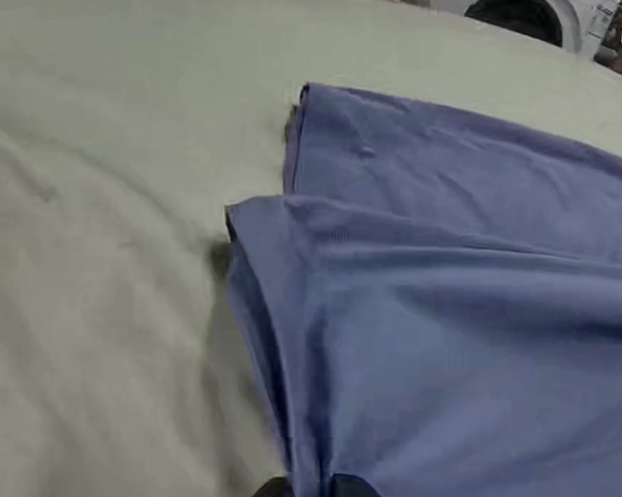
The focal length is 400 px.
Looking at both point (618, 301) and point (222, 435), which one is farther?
point (618, 301)

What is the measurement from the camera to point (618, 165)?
0.29 meters

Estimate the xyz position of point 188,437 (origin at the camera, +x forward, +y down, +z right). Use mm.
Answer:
(129, 66, -44)

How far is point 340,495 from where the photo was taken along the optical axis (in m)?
0.09

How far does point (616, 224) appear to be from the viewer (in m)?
0.24

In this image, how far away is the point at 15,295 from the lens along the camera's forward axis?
0.509 feet

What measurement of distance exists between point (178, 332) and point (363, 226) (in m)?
0.10

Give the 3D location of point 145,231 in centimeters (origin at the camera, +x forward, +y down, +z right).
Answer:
(18.9, -1.0, -8.1)

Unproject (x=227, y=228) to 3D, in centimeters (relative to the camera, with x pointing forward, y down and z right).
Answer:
(19.3, -1.0, -4.0)

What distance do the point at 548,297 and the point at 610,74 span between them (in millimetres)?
962

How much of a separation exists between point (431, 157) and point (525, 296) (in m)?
0.11

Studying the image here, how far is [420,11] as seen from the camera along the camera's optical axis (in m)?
0.69

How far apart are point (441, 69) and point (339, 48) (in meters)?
0.12

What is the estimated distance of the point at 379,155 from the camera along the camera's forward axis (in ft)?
0.81

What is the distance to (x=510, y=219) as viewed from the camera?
0.725 feet

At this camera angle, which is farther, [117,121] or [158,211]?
[117,121]

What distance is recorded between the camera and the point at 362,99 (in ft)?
0.89

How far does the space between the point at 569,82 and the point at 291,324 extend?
668mm

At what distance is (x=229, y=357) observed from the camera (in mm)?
151

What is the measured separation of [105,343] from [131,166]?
11.7cm

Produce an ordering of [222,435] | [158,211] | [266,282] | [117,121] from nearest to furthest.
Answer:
[222,435], [266,282], [158,211], [117,121]

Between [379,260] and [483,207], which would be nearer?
[379,260]

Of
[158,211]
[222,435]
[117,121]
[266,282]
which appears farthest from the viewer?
[117,121]
